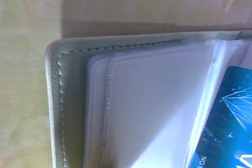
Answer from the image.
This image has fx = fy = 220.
**Question:** Would the gripper have to move left or right to meet the credit card at (241, 148)? Return JSON.
**Answer:** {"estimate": "right"}

**Question:** How far ahead of the fingertips is the credit card at (241, 148), measured along the gripper's pointing direction (cm)? Return JSON.
**Answer:** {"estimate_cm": 2.3}

